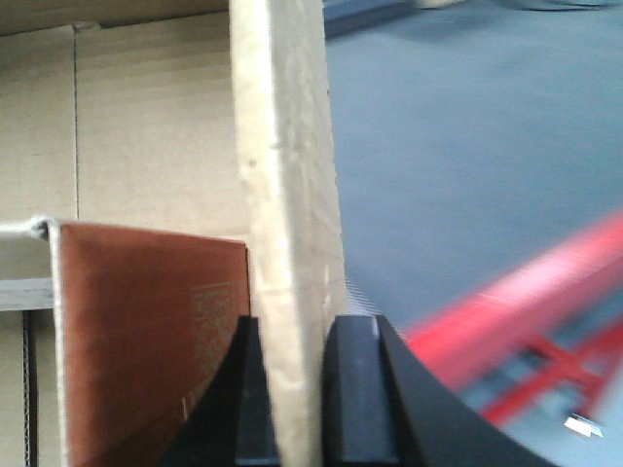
Input: depth check: the surface at [287, 374] vs the surface at [192, 184], which is farther
Output: the surface at [192, 184]
Input: Looking at this photo, what's the depth of the surface at [26, 393]? Roughly is fine.
Output: 11 inches
Input: The surface at [34, 285] — depth? Roughly is fine.
Output: 7 inches
Input: How far from the camera would you say the surface at [193, 256] is? Roughly is fine.
Output: 7 inches
Input: Distance of the surface at [351, 419] from the lens? Roughly is fine.
Output: 3 inches
Input: Give me the depth of the surface at [151, 30]. Roughly is fine.
Output: 12 inches
